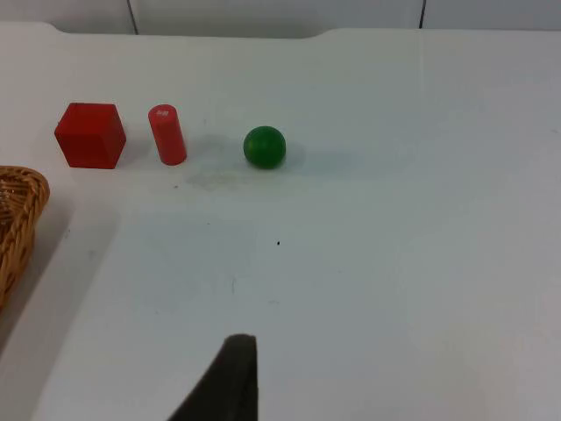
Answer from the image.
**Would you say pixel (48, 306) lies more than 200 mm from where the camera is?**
yes

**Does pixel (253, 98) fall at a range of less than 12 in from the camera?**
no

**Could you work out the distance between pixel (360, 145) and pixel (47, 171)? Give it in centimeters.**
33.9

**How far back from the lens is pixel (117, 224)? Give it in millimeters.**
524

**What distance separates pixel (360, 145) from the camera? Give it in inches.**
23.0

